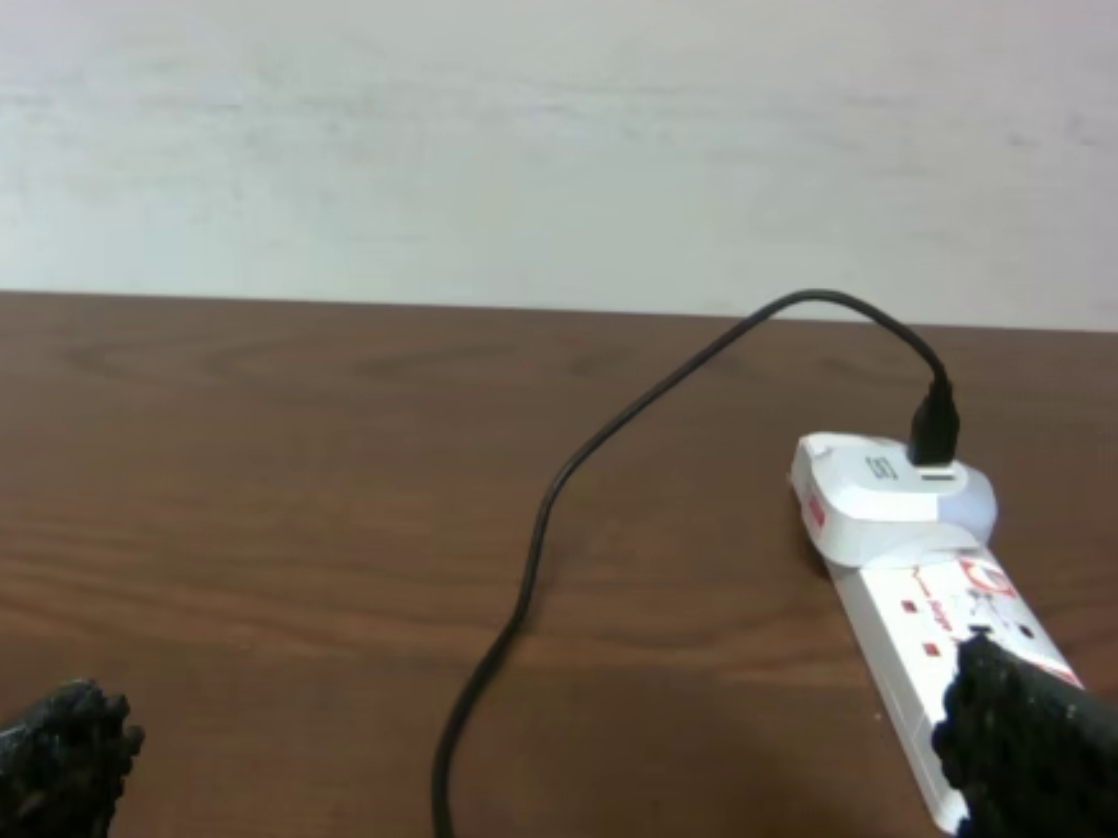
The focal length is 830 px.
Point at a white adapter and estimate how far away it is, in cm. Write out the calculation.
Pixel: (897, 517)
Opposite edges: (859, 643), (1009, 577)
Size in pixels = √((1009 - 859)² + (643 - 577)²) = 164 px
Actual size ≈ 6.7 cm
Depth = focal length × actual size / size in pixels = 830 × 6.7 / 164 = 33.9 cm
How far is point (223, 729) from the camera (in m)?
0.295
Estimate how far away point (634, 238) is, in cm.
59.5
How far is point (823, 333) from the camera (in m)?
0.589
